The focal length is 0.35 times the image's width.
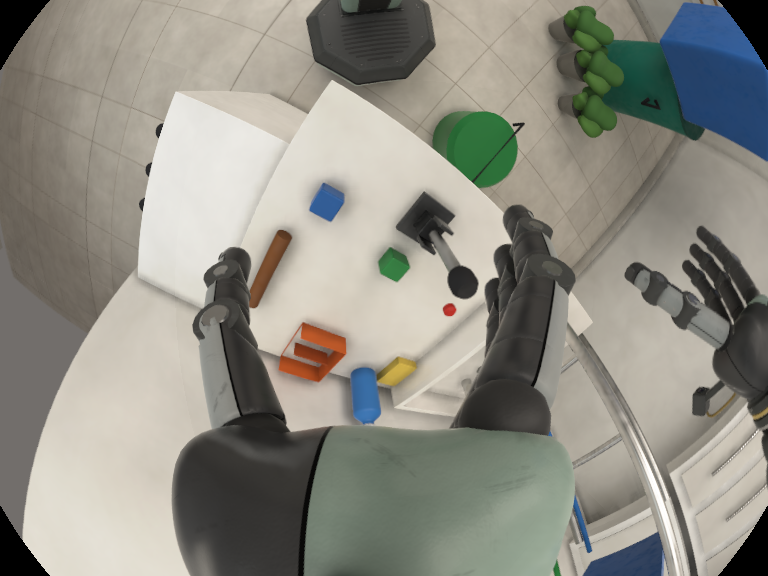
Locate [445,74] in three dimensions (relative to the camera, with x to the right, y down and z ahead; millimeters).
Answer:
(317, -1100, 1035)

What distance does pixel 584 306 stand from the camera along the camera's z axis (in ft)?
6.04

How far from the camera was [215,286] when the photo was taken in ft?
0.33

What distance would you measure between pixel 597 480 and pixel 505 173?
217.7 cm

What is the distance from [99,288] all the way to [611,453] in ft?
14.49

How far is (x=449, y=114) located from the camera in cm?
116.6

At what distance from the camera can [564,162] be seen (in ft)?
4.56

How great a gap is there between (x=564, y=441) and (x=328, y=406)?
1931 millimetres

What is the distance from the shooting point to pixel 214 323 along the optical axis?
81 millimetres

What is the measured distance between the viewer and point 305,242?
0.56 meters

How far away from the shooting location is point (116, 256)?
1315mm

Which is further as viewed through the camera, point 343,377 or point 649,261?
point 649,261

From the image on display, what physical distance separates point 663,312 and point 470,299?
190.6 centimetres

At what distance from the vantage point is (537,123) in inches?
48.01

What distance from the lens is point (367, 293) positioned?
0.67 meters

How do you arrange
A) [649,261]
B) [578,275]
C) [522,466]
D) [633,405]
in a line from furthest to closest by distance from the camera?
1. [578,275]
2. [649,261]
3. [633,405]
4. [522,466]

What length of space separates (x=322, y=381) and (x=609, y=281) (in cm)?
232.3

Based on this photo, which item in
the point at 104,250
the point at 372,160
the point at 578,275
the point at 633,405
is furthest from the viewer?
the point at 578,275

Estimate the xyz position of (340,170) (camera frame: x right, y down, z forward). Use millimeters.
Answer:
(-83, -224, 470)

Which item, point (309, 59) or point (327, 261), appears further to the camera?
point (309, 59)

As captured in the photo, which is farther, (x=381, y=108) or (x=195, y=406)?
(x=381, y=108)

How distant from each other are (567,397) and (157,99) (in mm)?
3449

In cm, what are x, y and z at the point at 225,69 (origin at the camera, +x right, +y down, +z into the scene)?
(-79.7, -109.9, 84.3)
